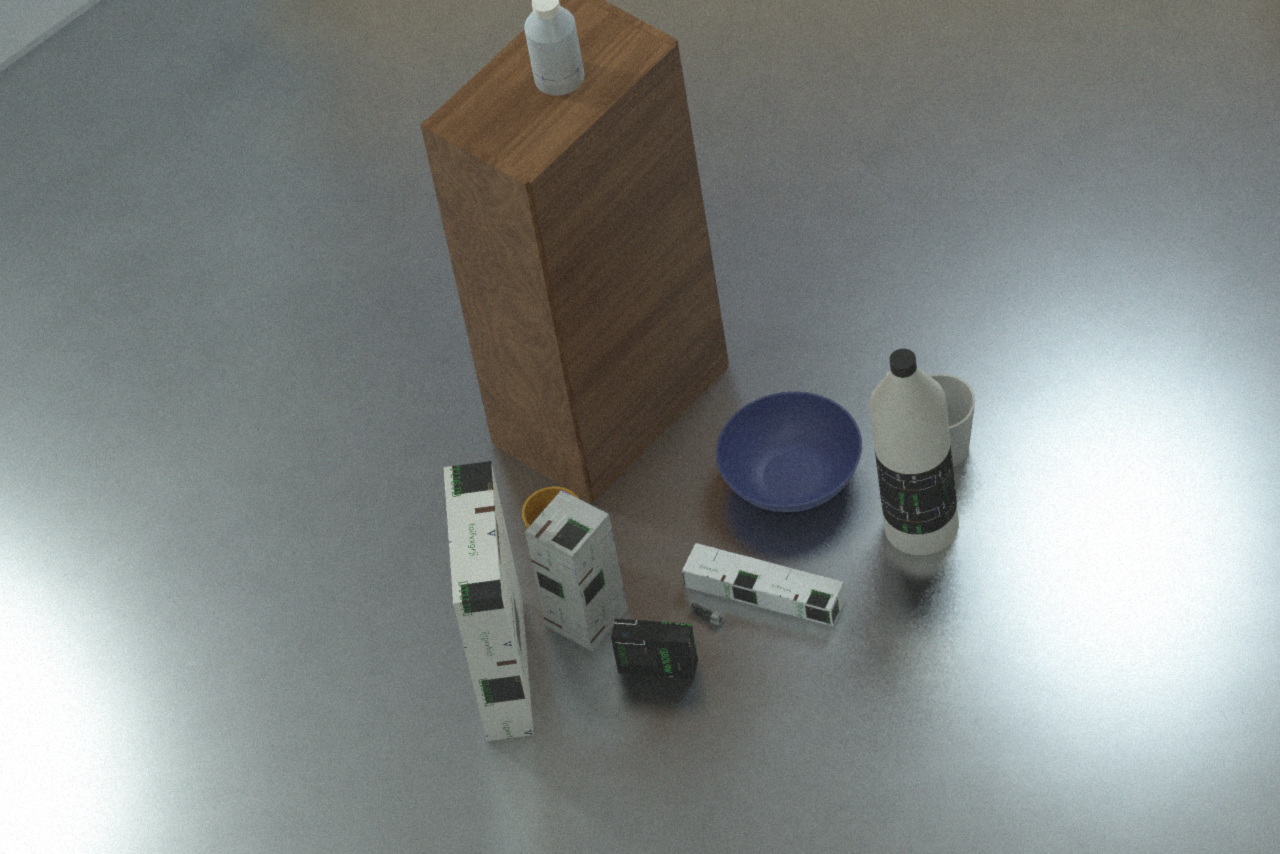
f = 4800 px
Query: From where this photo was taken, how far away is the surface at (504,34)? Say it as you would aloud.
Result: six hundred twenty-five centimetres
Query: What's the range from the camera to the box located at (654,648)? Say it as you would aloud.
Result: five hundred fifty-three centimetres
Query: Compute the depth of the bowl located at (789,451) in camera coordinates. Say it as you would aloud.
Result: five hundred seventy-six centimetres
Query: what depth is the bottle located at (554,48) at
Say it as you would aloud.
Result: five hundred thirty-two centimetres
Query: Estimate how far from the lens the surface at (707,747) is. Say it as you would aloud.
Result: five hundred fifty centimetres
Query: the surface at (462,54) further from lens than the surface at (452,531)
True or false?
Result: true
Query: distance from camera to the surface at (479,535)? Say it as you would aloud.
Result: five hundred thirty-nine centimetres
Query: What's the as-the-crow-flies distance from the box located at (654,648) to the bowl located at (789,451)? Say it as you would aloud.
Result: thirty-six centimetres
